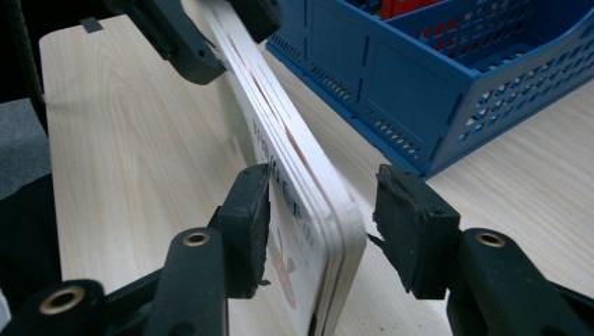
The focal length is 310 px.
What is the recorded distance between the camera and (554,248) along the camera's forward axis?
0.656ft

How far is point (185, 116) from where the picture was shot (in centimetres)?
29.4

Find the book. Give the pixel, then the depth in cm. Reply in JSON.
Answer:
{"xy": [329, 231], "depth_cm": 7.4}

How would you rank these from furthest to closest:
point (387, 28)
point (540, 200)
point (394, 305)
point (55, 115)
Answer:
point (55, 115)
point (540, 200)
point (387, 28)
point (394, 305)

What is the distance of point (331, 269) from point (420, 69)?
0.532ft

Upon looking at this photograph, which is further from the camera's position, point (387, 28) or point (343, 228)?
point (387, 28)

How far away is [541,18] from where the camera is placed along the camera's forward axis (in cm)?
34.1

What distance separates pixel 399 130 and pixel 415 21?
3.40 inches

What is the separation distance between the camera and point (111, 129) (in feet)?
0.937

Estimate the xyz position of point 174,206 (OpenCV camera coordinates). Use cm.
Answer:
(-9.2, 2.9, 22.9)

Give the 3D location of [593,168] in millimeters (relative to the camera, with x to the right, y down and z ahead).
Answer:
(236, 1, 241)

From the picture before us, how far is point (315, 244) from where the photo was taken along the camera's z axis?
7.7cm

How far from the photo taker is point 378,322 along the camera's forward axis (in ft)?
0.572

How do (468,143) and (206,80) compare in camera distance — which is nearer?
(206,80)

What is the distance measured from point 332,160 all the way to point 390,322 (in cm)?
12.7

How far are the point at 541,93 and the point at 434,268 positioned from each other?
0.263 metres

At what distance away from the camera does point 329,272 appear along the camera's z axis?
0.077 m

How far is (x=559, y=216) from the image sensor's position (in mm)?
215
